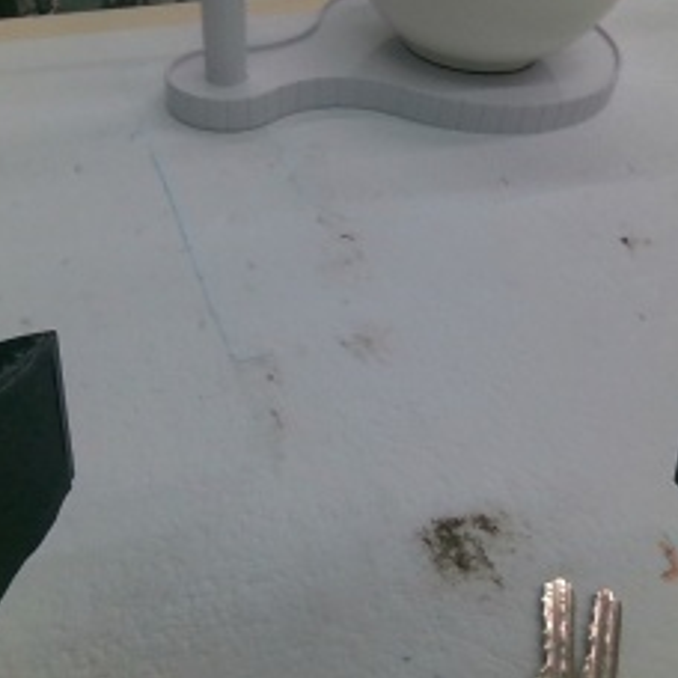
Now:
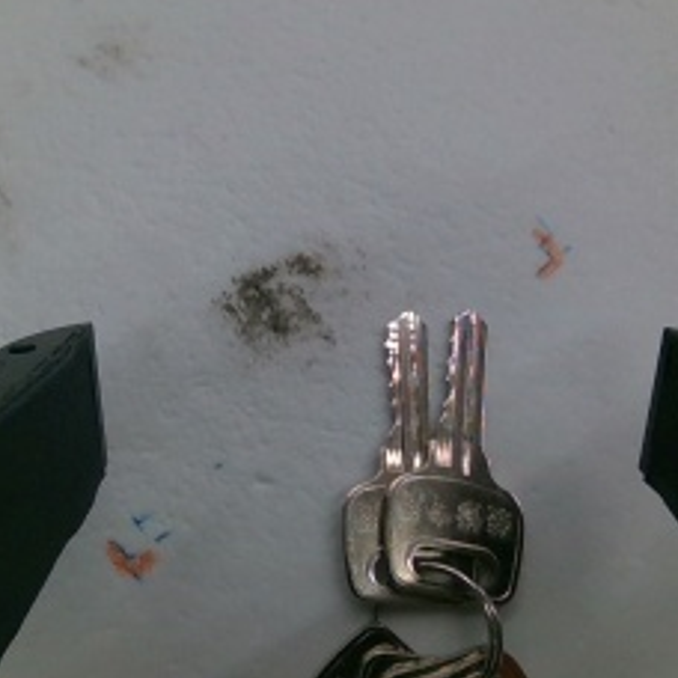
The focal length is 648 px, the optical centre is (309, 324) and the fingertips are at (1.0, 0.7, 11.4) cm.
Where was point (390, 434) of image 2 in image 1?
[542, 671]
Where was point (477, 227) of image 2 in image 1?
[616, 528]
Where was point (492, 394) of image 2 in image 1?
[625, 663]
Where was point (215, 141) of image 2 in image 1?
[429, 418]
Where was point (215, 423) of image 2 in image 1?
[407, 624]
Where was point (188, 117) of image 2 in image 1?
[411, 397]
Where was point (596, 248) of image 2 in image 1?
out of view
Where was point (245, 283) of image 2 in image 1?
[440, 525]
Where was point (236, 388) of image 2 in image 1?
[425, 602]
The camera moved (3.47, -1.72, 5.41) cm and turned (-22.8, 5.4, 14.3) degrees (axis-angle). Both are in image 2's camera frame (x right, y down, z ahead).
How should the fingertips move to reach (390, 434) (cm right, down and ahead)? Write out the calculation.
In image 1: (542, 671)
Lens distortion: small
Corrected for the turn = (542, 671) rotated by (22.8, -5.4, -14.3) degrees = (494, 331)
Shift in x = 494 − 390 = 104 px
Pixels from centre = 494 − 309 = 185 px
Depth = (focal length × move right − pixels from centre × move ahead) / shift = (648 × 3.47 − 185 × 5.41) / 104 = (2248.56 − 1000.85) / 104 = 1247.71 / 104 = 12.0 cm
Right of the camera = (x − centre x) × depth / focal length = (390 − 309) × 12.0 / 648 = 1.5 cm
Down from the camera = (y − centre y) × depth / focal length = (434 − 324) × 12.0 / 648 = 2.0 cm
Offset = (right, down, depth) − fingertips = (1.5, 2.0, 12.0) − (1.0, 0.7, 11.4) = (0.5, 1.3, 0.6) cm
If I closed now, would that point be between the fingertips? maybe
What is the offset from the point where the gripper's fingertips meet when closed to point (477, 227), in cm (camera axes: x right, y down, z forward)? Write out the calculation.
In image 1: (616, 528)
Lens distortion: small
Corrected for the turn = (616, 528) rotated by (22.8, -5.4, -14.3) degrees = (546, 194)
Shift in x = 546 − 477 = 69 px
Pixels from centre = 546 − 309 = 237 px
Depth = (focal length × move right − pixels from centre × move ahead) / shift = (648 × 3.47 − 237 × 5.41) / 69 = (2248.56 − 1282.17) / 69 = 966.39 / 69 = 14.0 cm
Right of the camera = (x − centre x) × depth / focal length = (477 − 309) × 14.0 / 648 = 3.6 cm
Down from the camera = (y − centre y) × depth / focal length = (227 − 324) × 14.0 / 648 = -2.1 cm
Offset = (right, down, depth) − fingertips = (3.6, -2.1, 14.0) − (1.0, 0.7, 11.4) = (2.6, -2.8, 2.6) cm
If I closed now, would that point be between the fingertips? no
